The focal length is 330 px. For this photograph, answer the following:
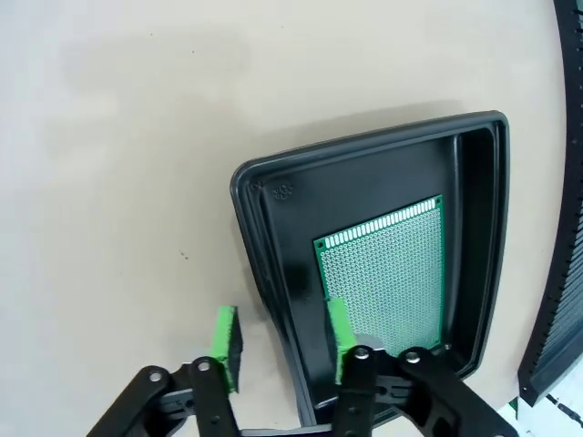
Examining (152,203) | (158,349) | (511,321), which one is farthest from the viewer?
(511,321)

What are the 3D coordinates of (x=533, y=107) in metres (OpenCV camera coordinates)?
(0.172, -0.081, 0.177)

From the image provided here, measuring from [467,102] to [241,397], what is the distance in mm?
218

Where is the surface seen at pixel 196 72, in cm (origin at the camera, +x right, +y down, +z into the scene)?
(-3.7, -6.0, 11.8)

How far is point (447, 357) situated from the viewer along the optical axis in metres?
0.21

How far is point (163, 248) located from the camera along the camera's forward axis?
0.14m

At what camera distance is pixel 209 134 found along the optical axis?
12.8cm

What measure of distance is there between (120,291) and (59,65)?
0.342ft

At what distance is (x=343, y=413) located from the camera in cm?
7.6

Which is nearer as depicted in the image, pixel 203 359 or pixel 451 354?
pixel 203 359

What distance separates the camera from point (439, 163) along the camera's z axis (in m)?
0.16

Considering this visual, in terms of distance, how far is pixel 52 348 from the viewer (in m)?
0.13

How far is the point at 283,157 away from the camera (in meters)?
0.11

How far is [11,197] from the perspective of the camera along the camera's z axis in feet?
0.35

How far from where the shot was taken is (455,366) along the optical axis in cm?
20.4

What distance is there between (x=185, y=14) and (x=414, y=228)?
15.4 cm

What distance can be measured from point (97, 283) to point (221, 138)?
0.286ft

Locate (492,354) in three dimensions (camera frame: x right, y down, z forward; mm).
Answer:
(196, 128, 260)

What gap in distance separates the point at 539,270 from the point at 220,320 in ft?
0.93

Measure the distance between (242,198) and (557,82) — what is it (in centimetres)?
25.7

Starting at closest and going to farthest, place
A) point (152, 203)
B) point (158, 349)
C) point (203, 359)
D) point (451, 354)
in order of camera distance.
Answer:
1. point (203, 359)
2. point (152, 203)
3. point (158, 349)
4. point (451, 354)

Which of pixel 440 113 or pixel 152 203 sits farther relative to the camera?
pixel 440 113

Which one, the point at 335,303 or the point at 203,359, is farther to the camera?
the point at 335,303
